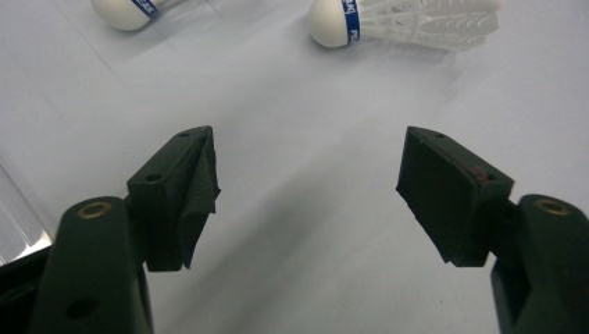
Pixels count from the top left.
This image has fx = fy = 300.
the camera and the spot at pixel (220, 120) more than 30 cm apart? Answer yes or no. no
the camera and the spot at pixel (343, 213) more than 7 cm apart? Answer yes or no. yes
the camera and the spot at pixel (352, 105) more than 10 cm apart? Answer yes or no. yes
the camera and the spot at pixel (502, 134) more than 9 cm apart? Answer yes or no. yes
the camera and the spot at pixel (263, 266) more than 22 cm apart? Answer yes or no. no
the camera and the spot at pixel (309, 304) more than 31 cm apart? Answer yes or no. no
